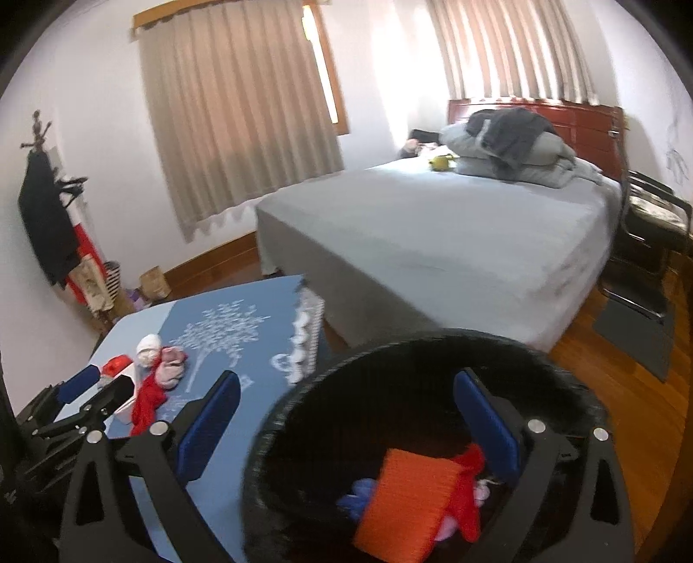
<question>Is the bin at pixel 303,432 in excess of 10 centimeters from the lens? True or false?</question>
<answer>True.</answer>
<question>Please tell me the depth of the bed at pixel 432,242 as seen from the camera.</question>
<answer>62.8 centimeters.</answer>
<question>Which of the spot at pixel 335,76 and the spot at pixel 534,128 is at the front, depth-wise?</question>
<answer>The spot at pixel 534,128.</answer>
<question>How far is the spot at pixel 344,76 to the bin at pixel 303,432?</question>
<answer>289.5 centimeters.</answer>
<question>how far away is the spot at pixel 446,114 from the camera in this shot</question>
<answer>221.0 centimeters.</answer>
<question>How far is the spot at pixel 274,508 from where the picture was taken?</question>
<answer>17.0 centimeters.</answer>
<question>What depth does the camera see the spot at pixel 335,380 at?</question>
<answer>28.7 centimeters.</answer>
